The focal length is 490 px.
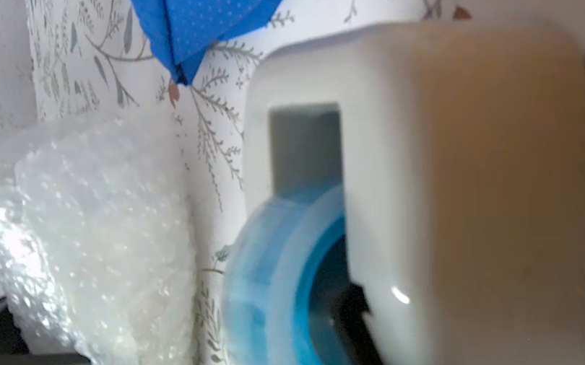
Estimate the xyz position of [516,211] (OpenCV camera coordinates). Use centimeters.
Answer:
(3.8, 0.5, 7.7)

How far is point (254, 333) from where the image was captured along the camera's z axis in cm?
8.4

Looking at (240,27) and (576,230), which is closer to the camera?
(576,230)

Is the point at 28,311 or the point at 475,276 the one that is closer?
the point at 475,276

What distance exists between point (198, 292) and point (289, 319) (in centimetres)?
20.2

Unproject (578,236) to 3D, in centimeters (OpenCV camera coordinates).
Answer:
(5.6, 1.0, 8.7)

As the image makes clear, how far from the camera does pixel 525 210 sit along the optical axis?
78mm

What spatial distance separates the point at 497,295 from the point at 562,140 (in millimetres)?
29

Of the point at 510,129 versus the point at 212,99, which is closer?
the point at 510,129

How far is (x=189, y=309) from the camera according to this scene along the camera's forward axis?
0.870 feet

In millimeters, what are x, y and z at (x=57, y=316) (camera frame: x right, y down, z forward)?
(-102, 55, 234)

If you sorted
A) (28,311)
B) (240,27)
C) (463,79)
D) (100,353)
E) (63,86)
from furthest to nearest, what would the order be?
(63,86) > (28,311) > (100,353) > (240,27) > (463,79)

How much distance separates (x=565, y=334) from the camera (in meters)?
0.088

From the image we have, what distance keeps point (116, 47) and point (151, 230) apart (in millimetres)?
164

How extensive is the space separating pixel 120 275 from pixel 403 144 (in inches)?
6.96

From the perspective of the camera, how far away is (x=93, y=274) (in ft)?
0.683

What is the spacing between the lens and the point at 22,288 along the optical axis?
0.232 metres

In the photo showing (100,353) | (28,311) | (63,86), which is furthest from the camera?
(63,86)

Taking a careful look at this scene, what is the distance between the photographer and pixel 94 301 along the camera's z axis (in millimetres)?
209

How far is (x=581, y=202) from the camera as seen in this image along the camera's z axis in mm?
86

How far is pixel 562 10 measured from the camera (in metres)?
0.091

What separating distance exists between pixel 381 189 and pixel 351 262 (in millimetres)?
14

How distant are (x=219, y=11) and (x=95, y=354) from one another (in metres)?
0.139
